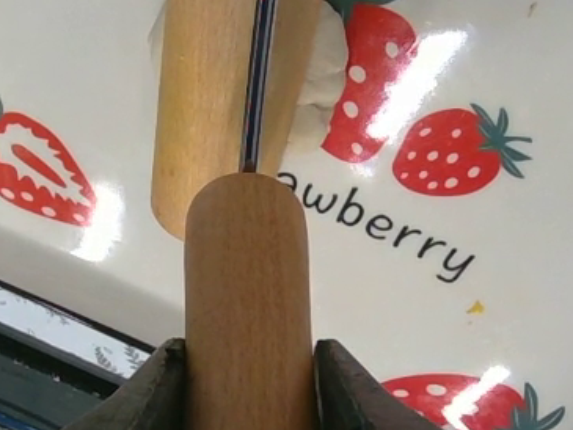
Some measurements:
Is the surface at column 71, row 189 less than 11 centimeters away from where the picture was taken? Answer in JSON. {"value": false}
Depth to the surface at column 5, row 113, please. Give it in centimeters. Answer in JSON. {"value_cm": 26.1}
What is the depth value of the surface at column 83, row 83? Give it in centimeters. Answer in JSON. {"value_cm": 24.5}
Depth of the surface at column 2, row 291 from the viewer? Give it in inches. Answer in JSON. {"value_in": 12.8}
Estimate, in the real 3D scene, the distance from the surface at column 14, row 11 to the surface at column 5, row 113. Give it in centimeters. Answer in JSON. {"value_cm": 4.3}
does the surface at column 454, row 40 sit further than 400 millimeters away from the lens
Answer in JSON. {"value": false}
